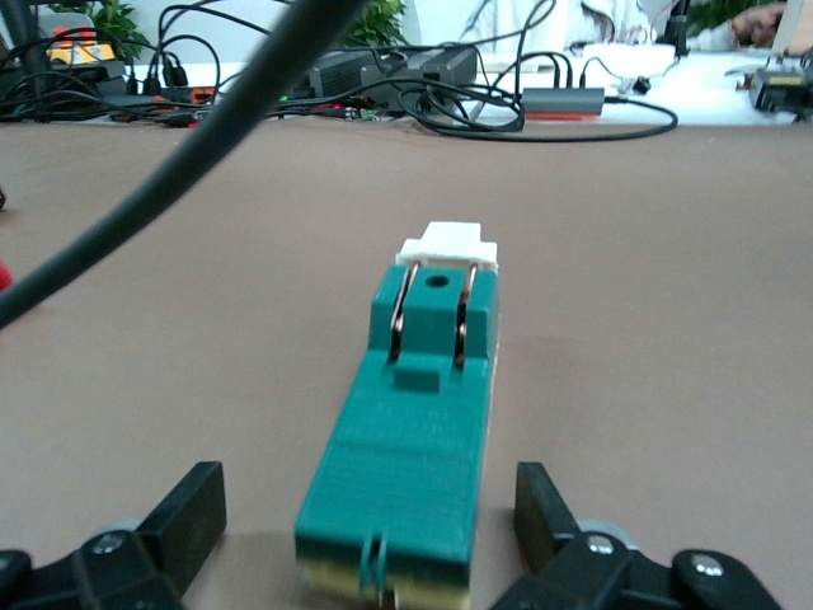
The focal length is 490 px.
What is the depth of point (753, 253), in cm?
27.8
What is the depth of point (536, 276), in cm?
26.9
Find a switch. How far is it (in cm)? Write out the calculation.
Position in the image: (413, 420)
Edges: (344, 405), (487, 420)
Size in pixels = sqrt((487 - 344)**2 + (420 - 405)**2) = 144 px
Physical size ~ 4.4 cm
Distance = focal length * physical size / size in pixels = 490 * 4.4 / 144 = 15.0 cm
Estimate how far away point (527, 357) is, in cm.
21.2
